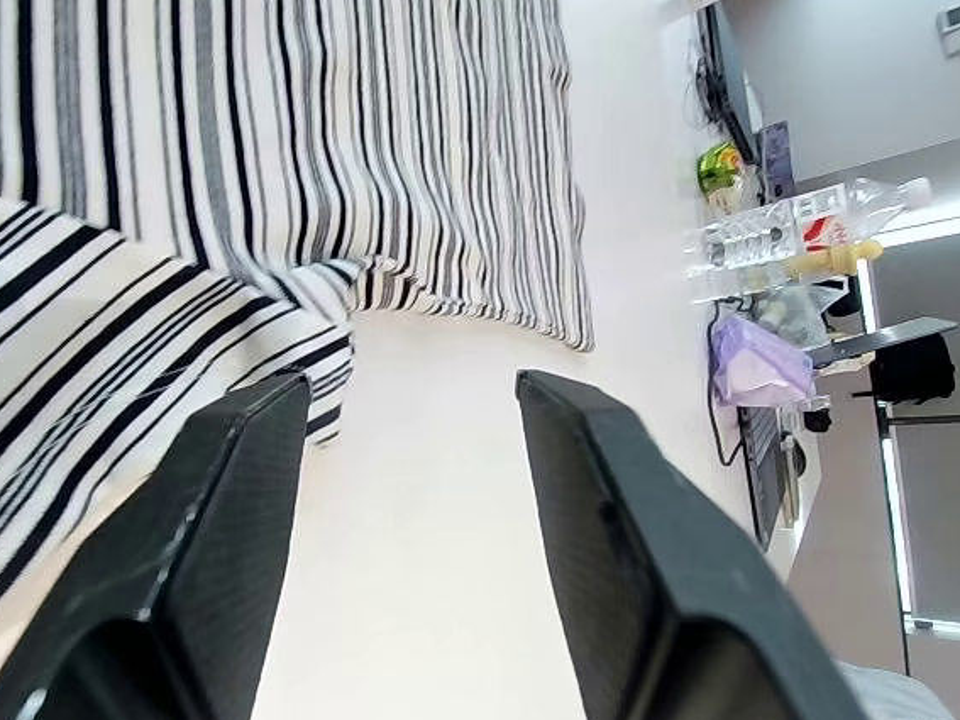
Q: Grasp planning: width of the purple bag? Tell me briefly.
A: 5 inches, roughly.
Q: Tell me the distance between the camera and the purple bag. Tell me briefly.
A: Depth: 24 inches.
